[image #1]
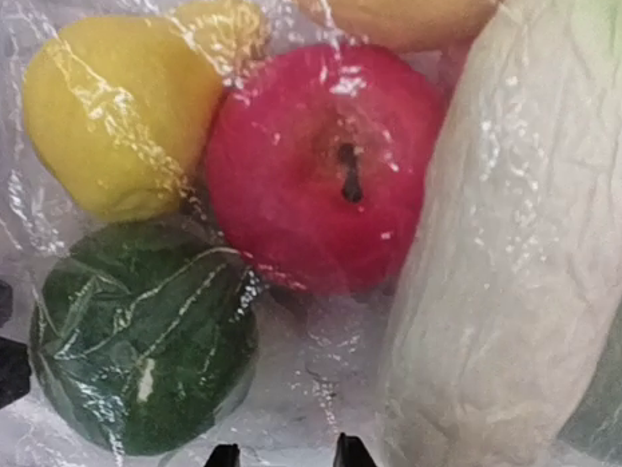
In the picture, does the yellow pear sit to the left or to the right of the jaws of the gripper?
left

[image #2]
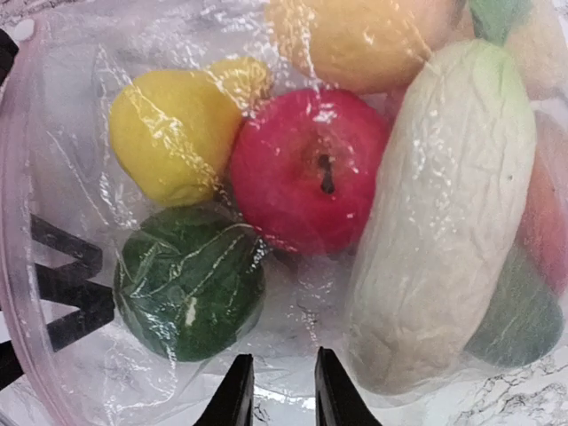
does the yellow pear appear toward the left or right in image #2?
left

